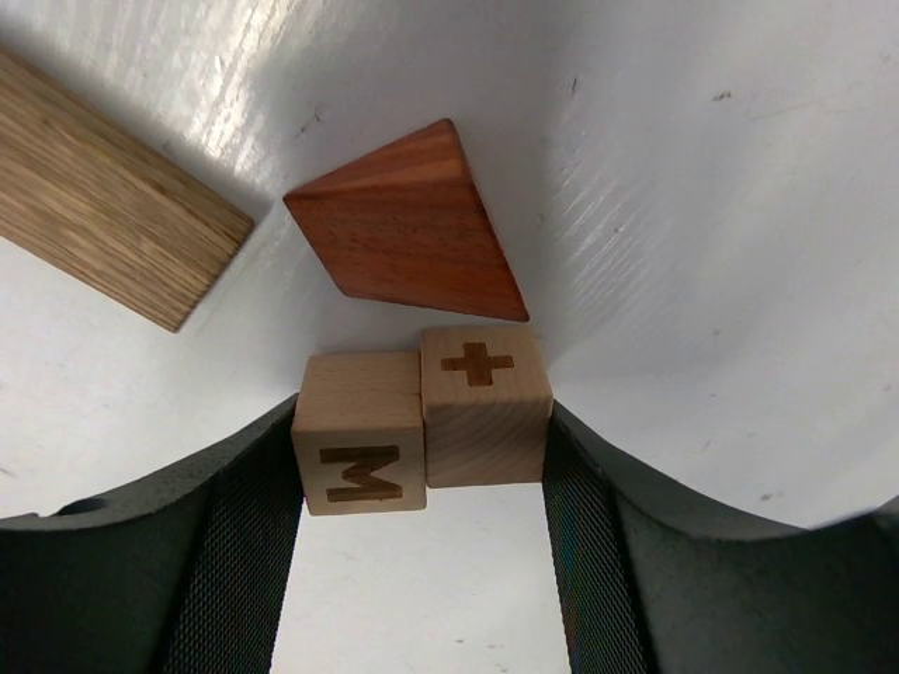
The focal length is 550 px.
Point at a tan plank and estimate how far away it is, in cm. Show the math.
Position in the image: (94, 202)
Opposite edges: (43, 259), (129, 135)
Size in the image = √((129 - 43)² + (259 - 135)²) = 151 px
True size ≈ 3.2 cm
Depth = focal length · true size / size in the image = 550 · 3.2 / 151 = 11.7 cm
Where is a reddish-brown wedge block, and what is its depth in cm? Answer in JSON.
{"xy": [395, 223], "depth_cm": 10.2}
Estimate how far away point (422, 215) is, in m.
0.096
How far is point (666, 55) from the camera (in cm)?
11.3
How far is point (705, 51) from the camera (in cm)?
11.3
